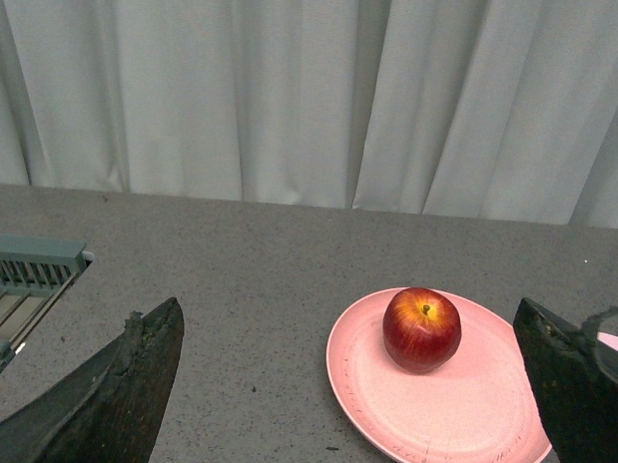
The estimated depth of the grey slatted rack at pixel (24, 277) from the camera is 57.4 cm.
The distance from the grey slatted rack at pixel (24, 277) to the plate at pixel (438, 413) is 58.4 cm.
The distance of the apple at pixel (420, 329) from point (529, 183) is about 43.7 cm.
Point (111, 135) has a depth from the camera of 68.2 cm.
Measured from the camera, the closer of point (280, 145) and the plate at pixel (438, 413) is the plate at pixel (438, 413).
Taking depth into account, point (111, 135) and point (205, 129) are 17.2 cm apart.
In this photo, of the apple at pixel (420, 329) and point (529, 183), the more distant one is point (529, 183).
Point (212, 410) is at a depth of 37.1 cm.
